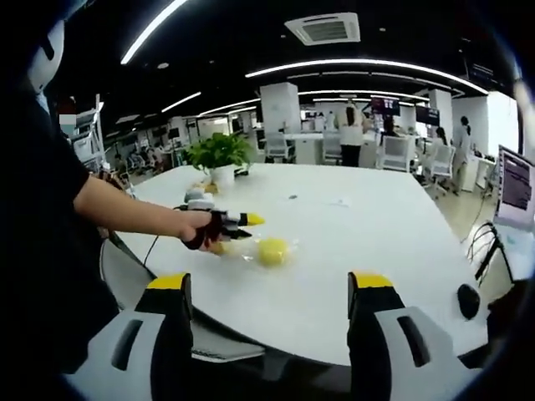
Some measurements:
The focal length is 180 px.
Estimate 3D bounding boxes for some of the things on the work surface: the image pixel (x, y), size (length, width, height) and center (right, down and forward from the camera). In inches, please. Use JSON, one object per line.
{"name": "yellow ball", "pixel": [272, 251], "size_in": [2.8, 2.7, 1.6], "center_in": [0.6, 5.4, 17.1]}

